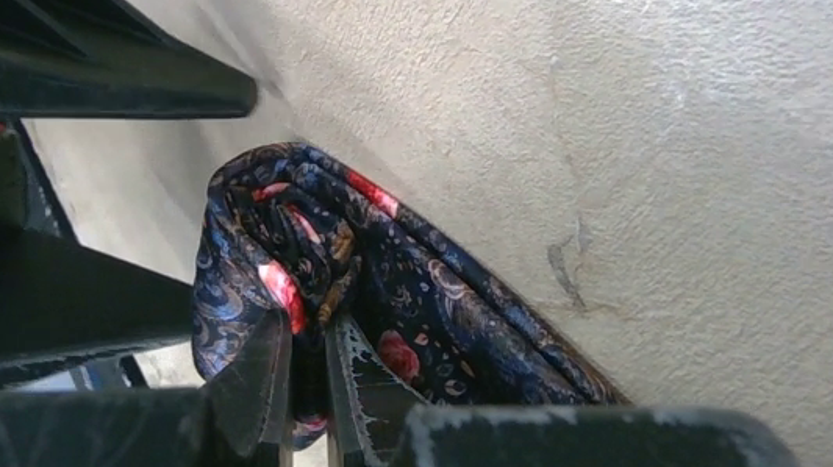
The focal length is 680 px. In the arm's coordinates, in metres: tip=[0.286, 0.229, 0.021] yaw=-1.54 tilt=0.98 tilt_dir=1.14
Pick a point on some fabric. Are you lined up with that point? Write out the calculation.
Fabric: at (319, 249)
Where the gripper would land if it went straight down: (386, 290)
Error right in the image ≈ 0.001 m
Error up in the image ≈ 0.017 m
Image right, in the arm's axes = (cos(yaw), sin(yaw)) = (cos(-1.54), sin(-1.54)) = (0.031, -1.000)
Image up, in the arm's axes = (-sin(yaw), cos(yaw)) = (1.000, 0.031)
Move = error right × image right + error up × image up = 0.001 × (0.031, -1.000) + 0.017 × (1.000, 0.031) = (0.017, 0.000) m
New position = tip + move = (0.286, 0.229) + (0.017, 0.000) = (0.303, 0.229) m
Length of the move = √(0.017² + 0.000²) = 0.017 m
Lined up (within 0.02 m)? 0.017 < 0.02, so yes
